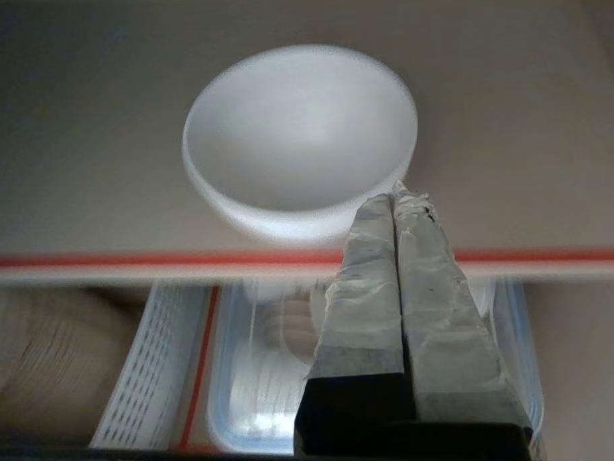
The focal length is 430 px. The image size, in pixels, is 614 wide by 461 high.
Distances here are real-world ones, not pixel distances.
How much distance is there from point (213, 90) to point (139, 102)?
0.117 m

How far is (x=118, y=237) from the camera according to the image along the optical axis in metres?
0.275

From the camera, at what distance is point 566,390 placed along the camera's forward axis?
14.69 inches

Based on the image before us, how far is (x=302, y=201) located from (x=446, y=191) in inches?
3.59

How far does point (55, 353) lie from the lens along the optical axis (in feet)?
1.318

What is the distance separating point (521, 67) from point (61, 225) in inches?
13.49

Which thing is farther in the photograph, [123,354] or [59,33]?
[123,354]

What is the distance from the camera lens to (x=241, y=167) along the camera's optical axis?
0.253m

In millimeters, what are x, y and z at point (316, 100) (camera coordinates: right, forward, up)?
(6, 273, 82)

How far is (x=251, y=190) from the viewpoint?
0.252m

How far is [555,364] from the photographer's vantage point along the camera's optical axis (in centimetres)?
39.3

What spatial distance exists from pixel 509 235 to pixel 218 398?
0.301 metres

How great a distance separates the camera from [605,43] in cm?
29.9

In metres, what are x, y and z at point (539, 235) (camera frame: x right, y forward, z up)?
(0.137, 0.239, -0.003)

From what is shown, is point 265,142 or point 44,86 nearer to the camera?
point 265,142

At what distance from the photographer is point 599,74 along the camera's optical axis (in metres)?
0.300

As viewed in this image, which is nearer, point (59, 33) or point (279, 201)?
point (279, 201)

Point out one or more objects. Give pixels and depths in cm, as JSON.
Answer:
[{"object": "white perforated basket", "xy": [148, 367], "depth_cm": 50.0}, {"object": "dish", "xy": [297, 140], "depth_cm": 28.2}]
